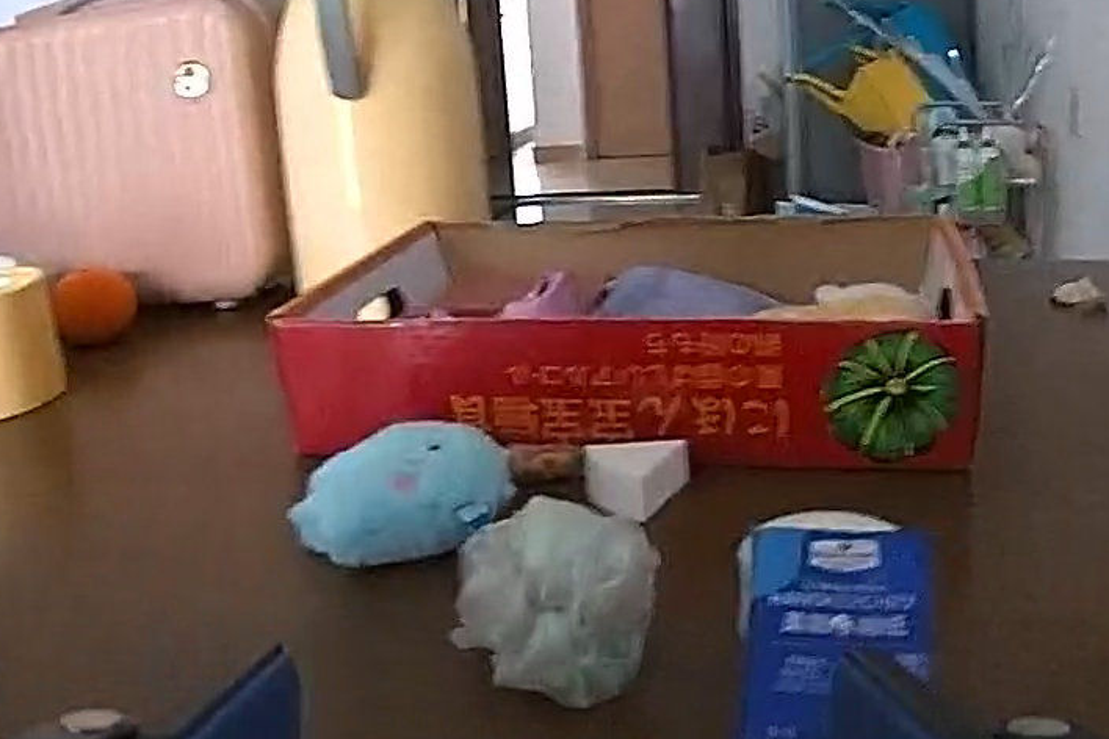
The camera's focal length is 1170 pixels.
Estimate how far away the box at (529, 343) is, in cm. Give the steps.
Actual size ≈ 32.5 cm
Endpoints: (273, 343), (984, 343)
Size in pixels = 984 − 273 = 711 px
Depth = focal length × actual size / size in pixels = 1170 × 32.5 / 711 = 53.5 cm
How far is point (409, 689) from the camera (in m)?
0.37
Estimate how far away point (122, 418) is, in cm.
64.6
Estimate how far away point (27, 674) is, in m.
0.39
